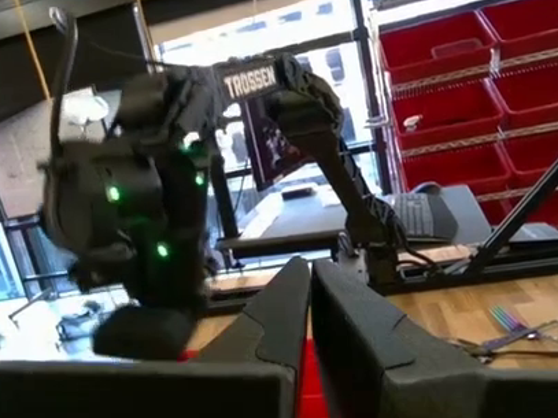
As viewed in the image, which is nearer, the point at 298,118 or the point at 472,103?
the point at 298,118

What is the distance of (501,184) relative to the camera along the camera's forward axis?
2.397 metres

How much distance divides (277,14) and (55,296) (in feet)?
9.409

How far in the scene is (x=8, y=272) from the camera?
3542 mm

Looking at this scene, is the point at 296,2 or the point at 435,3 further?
the point at 296,2

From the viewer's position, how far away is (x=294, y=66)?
0.523m

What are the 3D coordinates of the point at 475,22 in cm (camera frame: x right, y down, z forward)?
(107.7, -102.7, 243.8)

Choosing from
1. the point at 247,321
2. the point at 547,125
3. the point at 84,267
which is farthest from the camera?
the point at 547,125

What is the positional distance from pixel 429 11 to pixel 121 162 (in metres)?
2.720

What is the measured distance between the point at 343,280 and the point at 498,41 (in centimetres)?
264.9

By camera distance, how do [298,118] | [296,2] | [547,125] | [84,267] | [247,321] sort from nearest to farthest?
[247,321] → [84,267] → [298,118] → [547,125] → [296,2]

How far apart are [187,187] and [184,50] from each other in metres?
3.271

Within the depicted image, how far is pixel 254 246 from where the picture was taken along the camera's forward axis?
51.00 inches

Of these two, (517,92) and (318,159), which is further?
(517,92)

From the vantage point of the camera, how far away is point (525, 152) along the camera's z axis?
2377mm

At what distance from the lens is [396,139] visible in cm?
255.1

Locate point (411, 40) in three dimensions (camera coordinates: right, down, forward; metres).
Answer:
(0.766, -0.975, 2.561)

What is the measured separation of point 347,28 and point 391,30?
2.220 feet

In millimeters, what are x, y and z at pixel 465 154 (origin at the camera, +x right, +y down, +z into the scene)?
(1036, -306, 2486)

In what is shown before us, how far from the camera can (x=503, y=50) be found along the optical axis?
2.303m

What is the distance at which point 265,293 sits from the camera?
84 mm

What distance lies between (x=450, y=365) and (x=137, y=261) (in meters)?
0.328

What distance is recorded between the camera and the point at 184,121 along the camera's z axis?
1.129 feet
